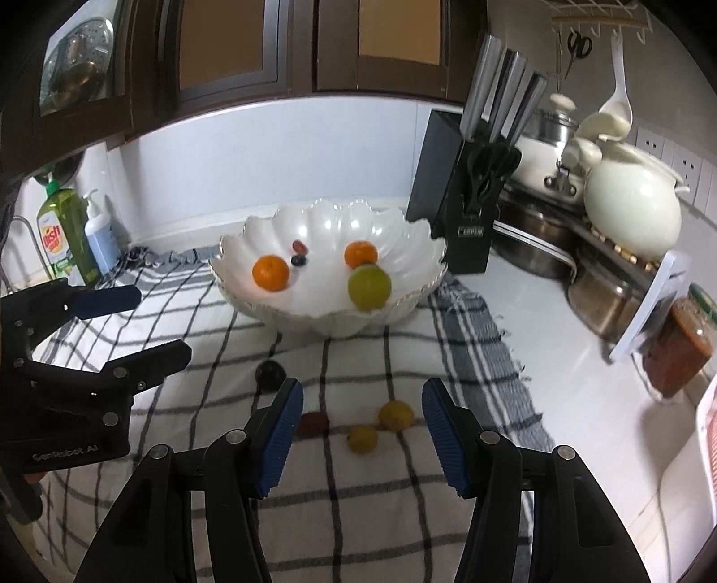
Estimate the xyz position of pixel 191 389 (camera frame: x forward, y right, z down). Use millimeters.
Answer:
(225, -168, 79)

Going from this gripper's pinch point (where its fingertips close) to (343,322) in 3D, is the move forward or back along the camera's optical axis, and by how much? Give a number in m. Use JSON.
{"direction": "forward", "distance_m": 0.097}

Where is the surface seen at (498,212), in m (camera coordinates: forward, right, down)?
(0.401, 0.227, -0.160)

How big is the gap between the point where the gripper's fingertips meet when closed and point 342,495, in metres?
0.104

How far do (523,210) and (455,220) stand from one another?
13.5cm

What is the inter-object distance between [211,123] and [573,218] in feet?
1.879

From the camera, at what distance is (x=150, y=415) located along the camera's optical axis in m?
0.193

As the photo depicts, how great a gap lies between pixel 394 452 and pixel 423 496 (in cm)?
4.3

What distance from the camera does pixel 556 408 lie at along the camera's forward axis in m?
0.213

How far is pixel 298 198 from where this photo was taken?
0.456 metres

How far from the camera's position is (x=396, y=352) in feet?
0.895

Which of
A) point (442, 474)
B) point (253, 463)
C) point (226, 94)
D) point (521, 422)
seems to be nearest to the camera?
point (253, 463)

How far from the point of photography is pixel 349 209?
0.422 meters

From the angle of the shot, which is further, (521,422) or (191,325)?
(191,325)

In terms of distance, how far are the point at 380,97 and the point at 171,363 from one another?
1.557 feet

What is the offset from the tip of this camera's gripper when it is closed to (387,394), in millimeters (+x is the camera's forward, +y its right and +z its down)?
(105, 20, 39)

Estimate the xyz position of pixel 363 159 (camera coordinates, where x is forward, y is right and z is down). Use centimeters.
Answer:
(43.1, 0.1, -25.9)

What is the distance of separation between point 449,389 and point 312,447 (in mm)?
131

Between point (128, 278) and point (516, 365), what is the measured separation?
0.600 m

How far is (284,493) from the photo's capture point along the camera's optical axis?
16.1cm

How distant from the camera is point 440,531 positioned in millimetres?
140

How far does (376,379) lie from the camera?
0.247 metres

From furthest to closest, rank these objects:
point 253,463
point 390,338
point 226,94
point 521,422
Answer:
1. point 226,94
2. point 390,338
3. point 521,422
4. point 253,463

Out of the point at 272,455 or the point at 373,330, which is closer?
the point at 272,455

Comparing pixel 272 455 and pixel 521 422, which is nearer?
pixel 272 455

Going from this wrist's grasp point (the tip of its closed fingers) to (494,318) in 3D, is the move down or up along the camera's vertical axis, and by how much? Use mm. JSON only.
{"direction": "up", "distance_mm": 24}

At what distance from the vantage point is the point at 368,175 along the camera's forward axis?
0.452m
